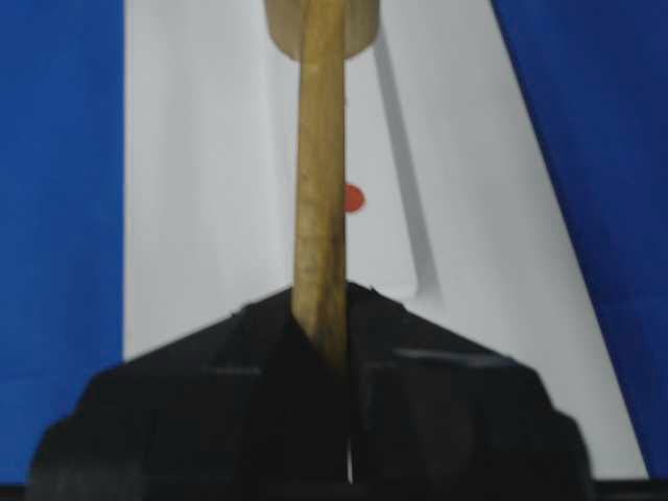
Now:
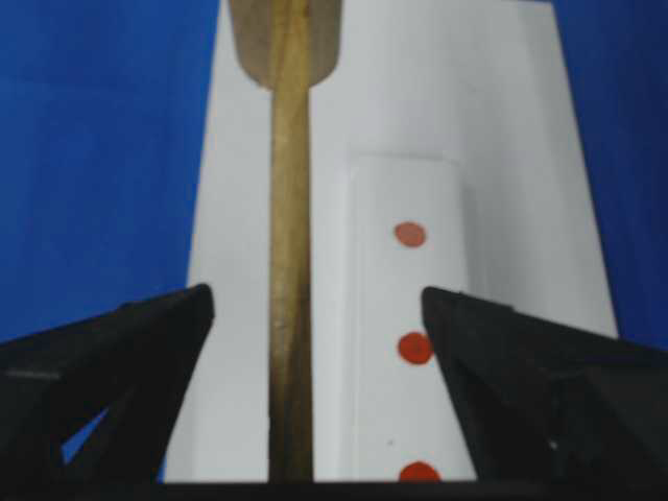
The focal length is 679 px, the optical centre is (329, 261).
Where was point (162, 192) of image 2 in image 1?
[89, 35]
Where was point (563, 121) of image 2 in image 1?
out of view
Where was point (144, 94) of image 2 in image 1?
out of view
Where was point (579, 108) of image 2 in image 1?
out of view
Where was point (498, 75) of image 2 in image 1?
out of view
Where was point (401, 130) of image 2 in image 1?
out of view
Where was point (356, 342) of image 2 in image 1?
[271, 114]
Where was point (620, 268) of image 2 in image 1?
[509, 40]
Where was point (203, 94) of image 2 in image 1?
out of view
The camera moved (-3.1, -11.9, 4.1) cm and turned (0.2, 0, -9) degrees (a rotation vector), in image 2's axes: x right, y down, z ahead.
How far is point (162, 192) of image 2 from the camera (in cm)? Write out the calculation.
Same point in image 1: (89, 35)
Lens distortion: small
With the camera's turn undone = (89, 35) rotated by (-0.2, 0, 9) degrees = (127, 3)
Disparity in y = 3 - 192 = -189 px
Pixels from centre = 3 - 261 = -258 px
Depth = (focal length * move down - pixels from centre * move ahead) / disparity = (679 * (-11.9) - (-258) * 4.1) / (-189) = (-8080.1 - (-1057.8)) / (-189) = -7022.3 / (-189) = 37.2 cm
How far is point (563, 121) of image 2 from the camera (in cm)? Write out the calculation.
Same point in image 1: out of view, so can't triangulate
Depth: about 41.9 cm
